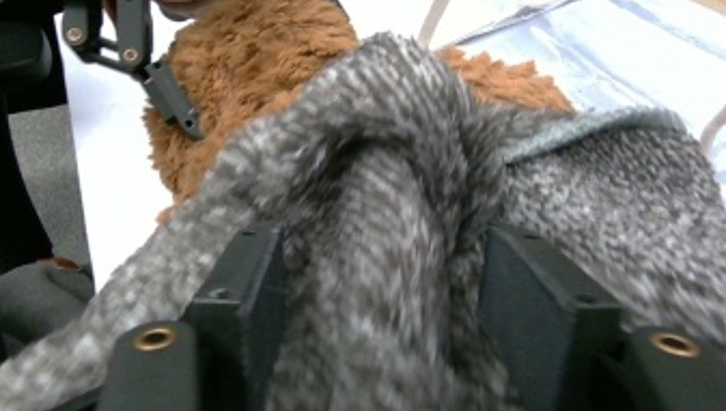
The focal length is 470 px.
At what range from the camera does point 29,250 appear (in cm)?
49.0

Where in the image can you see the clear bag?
(658, 37)

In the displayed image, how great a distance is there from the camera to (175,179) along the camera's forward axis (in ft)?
0.703

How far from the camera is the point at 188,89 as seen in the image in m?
0.209

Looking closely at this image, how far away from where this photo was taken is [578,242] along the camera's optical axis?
99 millimetres

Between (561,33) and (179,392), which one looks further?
(561,33)

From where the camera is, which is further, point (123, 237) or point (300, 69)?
point (123, 237)

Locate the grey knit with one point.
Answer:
[388, 244]

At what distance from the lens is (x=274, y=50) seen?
202 millimetres

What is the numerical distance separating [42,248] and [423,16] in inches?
18.63

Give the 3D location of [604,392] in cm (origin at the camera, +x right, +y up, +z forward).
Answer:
(3.3, -2.6, 6.5)

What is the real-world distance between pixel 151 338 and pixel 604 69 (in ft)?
1.234

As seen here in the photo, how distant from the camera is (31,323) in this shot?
0.323m

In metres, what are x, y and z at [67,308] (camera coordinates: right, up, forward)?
(-0.219, -0.077, 0.332)

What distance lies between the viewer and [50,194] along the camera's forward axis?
1245 mm

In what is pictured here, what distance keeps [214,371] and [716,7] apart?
0.493m

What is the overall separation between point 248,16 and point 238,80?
37 millimetres

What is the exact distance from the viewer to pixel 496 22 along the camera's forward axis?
0.408 meters

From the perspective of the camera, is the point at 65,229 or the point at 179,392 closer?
the point at 179,392
